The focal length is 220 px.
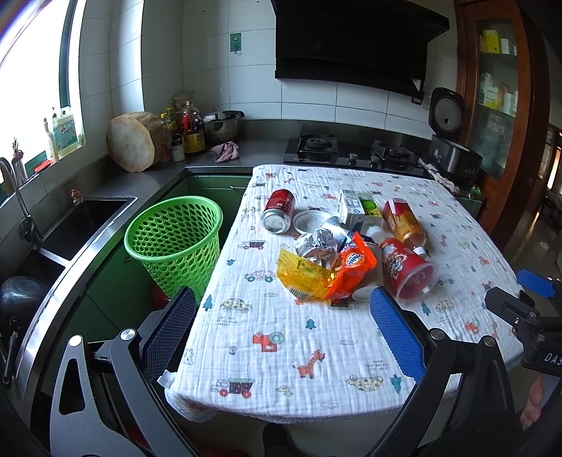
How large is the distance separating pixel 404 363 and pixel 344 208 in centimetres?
41.9

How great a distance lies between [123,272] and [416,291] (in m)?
0.764

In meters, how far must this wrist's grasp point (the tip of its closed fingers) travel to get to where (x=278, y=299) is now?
0.228

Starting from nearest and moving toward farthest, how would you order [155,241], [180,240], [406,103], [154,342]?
[154,342], [155,241], [180,240], [406,103]

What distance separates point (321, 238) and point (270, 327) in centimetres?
16.5

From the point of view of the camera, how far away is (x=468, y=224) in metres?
0.514

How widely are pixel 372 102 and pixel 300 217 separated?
41.63 inches

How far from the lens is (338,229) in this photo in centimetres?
39.0

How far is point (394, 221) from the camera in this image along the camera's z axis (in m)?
0.443

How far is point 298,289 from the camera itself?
0.326m

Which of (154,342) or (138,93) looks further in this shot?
(138,93)

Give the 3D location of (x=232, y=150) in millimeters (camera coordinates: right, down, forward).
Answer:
(-240, -359, 954)

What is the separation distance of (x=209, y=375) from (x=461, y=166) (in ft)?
4.007

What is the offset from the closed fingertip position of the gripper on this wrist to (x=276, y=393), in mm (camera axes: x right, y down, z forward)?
(-8, 177, 85)

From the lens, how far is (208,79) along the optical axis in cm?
107.2

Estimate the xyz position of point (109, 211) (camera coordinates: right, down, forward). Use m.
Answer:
(-0.710, -0.063, 0.673)

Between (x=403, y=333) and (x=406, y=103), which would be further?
(x=406, y=103)

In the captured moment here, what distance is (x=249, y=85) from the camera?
3.610 ft

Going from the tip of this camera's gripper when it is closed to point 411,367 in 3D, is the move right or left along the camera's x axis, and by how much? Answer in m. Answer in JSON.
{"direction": "right", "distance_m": 0.051}

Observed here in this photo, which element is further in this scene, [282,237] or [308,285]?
[282,237]

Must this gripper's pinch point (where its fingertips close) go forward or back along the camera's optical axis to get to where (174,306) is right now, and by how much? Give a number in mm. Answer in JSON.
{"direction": "back", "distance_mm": 43}

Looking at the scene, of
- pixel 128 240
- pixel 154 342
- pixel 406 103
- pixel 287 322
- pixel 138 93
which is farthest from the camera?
pixel 406 103

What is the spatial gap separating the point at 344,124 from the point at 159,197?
3.568 ft

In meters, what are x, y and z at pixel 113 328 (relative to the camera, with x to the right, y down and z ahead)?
(-0.510, 0.305, 0.450)

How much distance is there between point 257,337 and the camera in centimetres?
28.4

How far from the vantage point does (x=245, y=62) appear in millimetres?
1006

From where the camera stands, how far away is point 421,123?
1095 mm
